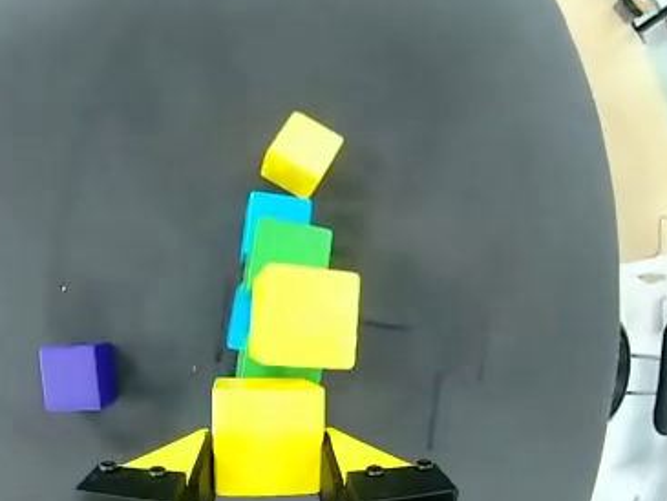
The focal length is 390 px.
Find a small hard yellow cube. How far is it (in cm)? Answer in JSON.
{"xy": [265, 417], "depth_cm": 10.1}
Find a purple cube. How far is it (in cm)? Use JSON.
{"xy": [79, 381], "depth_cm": 15.4}
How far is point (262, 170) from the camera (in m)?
0.204
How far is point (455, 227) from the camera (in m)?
0.226
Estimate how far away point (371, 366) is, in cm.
20.8
